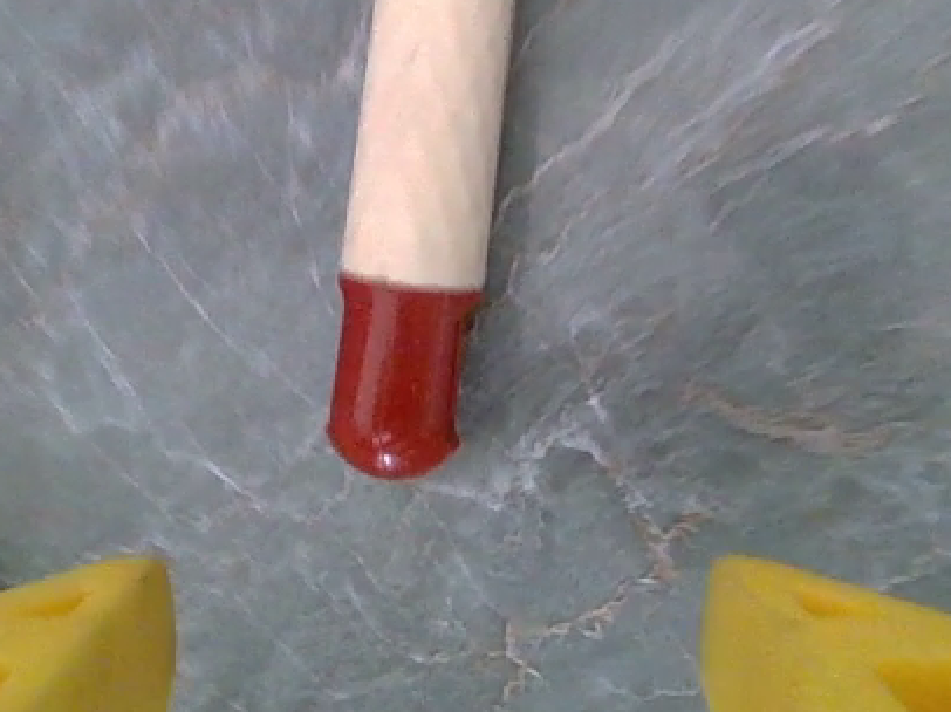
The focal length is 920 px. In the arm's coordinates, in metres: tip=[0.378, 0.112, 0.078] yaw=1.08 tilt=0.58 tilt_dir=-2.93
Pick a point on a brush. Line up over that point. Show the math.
Brush: pixel (434, 8)
Where the gripper would land: (587, 464)
Error right in the image ≈ -0.017 m
Error up in the image ≈ 0.072 m
Image right, in the arm's axes = (cos(yaw), sin(yaw)) = (cos(1.08), sin(1.08)) = (0.471, 0.882)
Image up, in the arm's axes = (-sin(yaw), cos(yaw)) = (-0.882, 0.471)
Move = error right × image right + error up × image up = -0.017 × (0.471, 0.882) + 0.072 × (-0.882, 0.471) = (-0.072, 0.019) m
Target = tip + move = (0.378, 0.112) + (-0.072, 0.019) = (0.306, 0.131) m
Distance to move = √((-0.072)² + 0.019²) = 0.074 m
Lined up before the move (within 0.02 m)? 0.074 ≥ 0.02, so no
